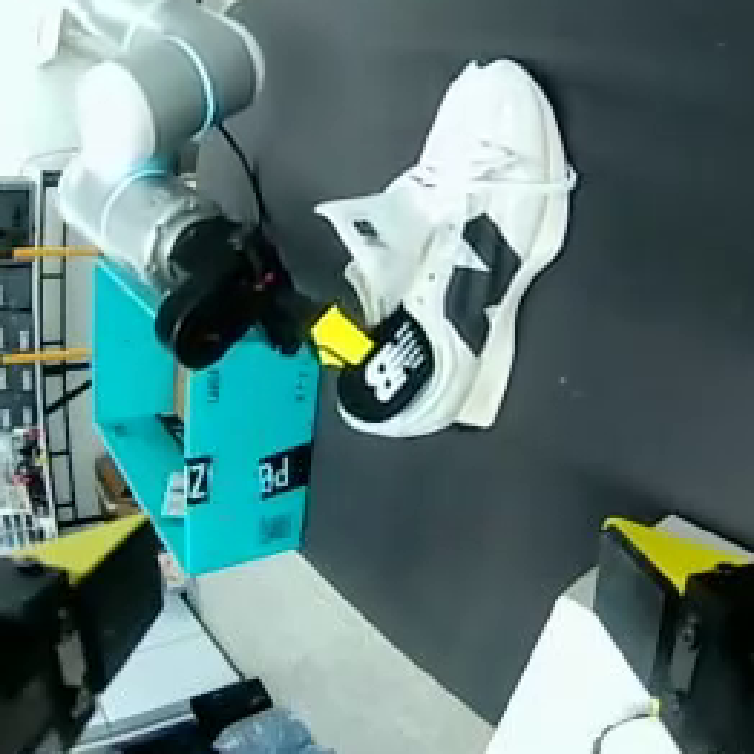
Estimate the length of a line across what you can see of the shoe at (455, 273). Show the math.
Actual size ≈ 24.8 cm
Endpoints: (436, 112), (473, 426)
Size in the image = √((473 - 436)² + (426 - 112)²) = 316 px
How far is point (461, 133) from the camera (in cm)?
40.8
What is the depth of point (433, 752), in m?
1.691
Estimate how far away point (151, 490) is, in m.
0.772
